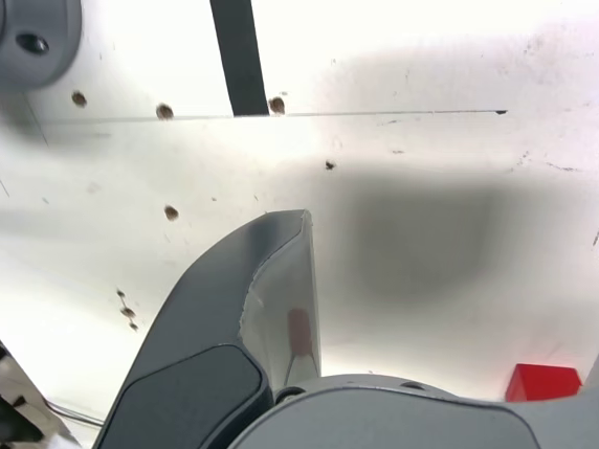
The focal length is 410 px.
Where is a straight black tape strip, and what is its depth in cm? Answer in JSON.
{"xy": [240, 58], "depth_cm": 20.2}
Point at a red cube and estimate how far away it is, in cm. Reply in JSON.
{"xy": [545, 381], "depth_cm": 28.0}
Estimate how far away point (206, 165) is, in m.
0.242
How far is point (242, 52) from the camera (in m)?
0.201
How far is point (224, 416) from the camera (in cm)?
6.4
